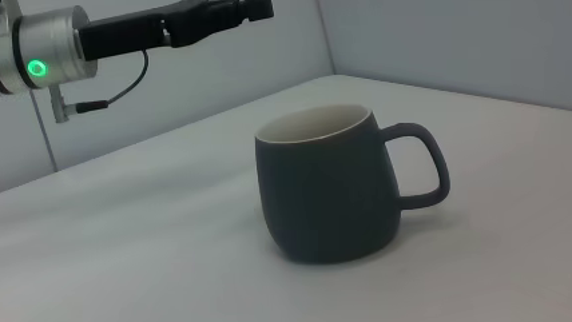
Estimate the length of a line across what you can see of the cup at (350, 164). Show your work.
Actual size ≈ 10.4 cm
Edges: (341, 106), (366, 254)
Size in pixels = √((366 - 341)² + (254 - 106)²) = 150 px
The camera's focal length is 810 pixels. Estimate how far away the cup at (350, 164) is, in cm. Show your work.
Distance = focal length × actual size / size in pixels = 810 × 10.4 / 150 = 56.2 cm
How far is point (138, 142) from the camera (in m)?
0.961
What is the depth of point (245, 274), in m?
0.552
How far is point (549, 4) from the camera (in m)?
0.677
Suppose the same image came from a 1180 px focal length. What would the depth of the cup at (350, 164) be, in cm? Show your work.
Distance = focal length × actual size / size in pixels = 1180 × 10.4 / 150 = 81.8 cm
